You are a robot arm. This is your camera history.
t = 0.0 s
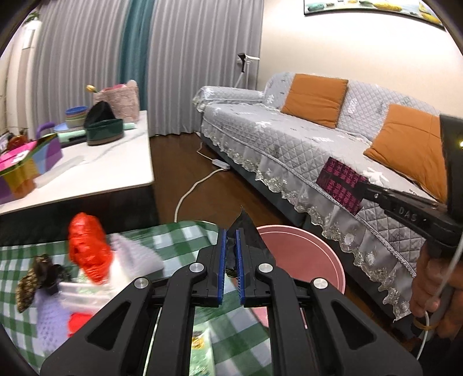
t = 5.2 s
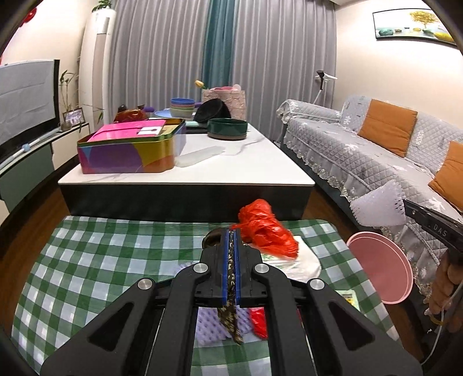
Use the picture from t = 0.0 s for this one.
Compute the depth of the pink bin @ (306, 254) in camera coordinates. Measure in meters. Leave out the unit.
0.389
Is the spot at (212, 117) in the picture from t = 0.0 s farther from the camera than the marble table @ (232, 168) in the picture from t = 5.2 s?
Yes
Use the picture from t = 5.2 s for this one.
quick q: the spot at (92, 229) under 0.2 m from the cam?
No
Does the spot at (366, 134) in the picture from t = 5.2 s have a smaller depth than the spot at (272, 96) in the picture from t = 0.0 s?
Yes
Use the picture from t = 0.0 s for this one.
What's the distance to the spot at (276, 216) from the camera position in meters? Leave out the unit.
0.863
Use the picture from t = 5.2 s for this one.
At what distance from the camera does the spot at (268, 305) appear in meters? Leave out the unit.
0.064
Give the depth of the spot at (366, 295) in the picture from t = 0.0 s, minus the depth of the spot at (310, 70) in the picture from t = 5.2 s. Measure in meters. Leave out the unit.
-1.341
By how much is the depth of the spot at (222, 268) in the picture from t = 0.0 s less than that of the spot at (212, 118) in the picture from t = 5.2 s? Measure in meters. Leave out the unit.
0.574
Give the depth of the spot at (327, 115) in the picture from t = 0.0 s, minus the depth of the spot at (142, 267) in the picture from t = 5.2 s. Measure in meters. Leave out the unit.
0.766
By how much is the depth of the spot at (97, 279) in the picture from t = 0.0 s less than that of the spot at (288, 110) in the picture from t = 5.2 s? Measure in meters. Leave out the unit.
1.398
